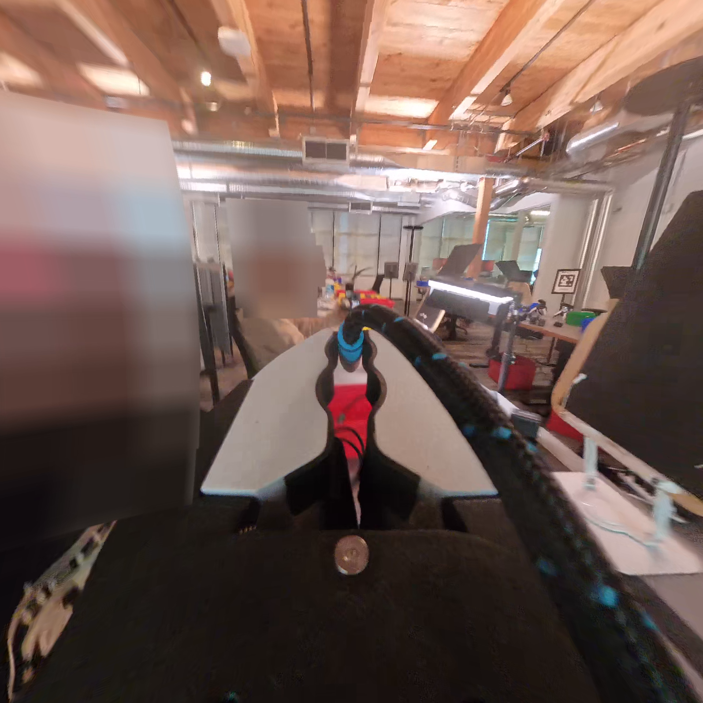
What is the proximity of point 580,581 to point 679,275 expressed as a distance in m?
0.691

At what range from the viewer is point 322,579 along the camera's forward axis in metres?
0.047

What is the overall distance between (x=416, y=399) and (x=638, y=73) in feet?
16.807

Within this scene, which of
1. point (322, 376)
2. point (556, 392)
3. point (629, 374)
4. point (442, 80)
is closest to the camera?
point (322, 376)

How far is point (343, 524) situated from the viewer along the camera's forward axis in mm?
409

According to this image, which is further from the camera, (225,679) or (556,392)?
(556,392)

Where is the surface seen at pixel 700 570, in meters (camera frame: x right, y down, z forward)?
(0.551, 0.346, 0.465)

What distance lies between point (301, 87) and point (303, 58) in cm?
58.9

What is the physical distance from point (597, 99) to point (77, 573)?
6016mm

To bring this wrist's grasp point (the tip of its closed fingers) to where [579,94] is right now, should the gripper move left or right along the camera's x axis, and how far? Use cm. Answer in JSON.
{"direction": "right", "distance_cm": 258.8}

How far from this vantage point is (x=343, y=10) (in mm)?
2743

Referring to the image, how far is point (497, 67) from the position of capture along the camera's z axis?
9.555 ft

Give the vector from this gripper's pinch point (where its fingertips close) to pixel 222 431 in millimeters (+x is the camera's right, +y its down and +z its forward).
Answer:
(-34, 29, -67)

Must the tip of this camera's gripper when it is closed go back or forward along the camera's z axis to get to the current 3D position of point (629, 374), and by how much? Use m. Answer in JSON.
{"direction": "forward", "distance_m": 0.372}

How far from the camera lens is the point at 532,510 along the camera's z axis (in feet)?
0.199

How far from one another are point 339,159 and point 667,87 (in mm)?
3933

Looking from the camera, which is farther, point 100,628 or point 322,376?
point 322,376

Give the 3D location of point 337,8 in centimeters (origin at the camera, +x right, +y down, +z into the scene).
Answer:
(-12.7, -317.2, 273.1)

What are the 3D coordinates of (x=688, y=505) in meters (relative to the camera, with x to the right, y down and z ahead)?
(0.453, 0.207, 0.397)

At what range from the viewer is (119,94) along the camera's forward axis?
394.2cm

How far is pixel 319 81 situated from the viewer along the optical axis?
3819mm

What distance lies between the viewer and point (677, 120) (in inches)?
48.14

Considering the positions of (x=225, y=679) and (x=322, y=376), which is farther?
(x=322, y=376)

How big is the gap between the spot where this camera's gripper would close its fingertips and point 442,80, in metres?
5.129

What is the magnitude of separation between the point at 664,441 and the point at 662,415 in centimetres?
3.9

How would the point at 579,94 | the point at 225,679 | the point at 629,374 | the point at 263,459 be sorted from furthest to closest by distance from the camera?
the point at 579,94 > the point at 629,374 > the point at 263,459 > the point at 225,679

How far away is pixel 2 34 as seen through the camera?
299.5 cm
